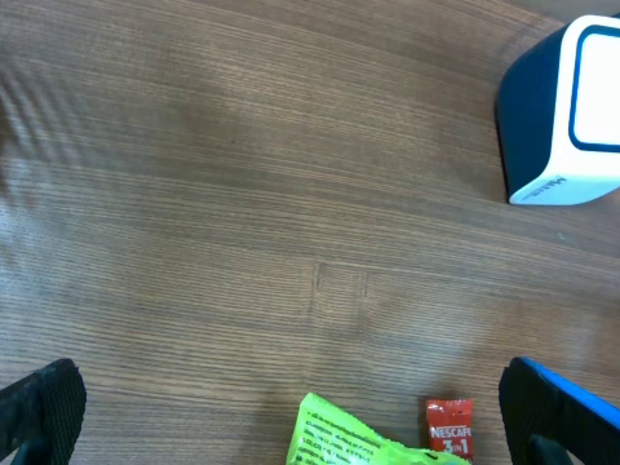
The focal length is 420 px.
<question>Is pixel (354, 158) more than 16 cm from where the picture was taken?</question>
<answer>yes</answer>
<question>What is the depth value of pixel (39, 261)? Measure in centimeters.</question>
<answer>24.6</answer>
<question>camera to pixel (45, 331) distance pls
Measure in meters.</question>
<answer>0.239</answer>
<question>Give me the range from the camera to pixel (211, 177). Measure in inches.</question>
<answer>11.3</answer>
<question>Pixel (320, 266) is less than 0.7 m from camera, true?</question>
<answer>yes</answer>
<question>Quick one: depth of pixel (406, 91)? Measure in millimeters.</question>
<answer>351</answer>
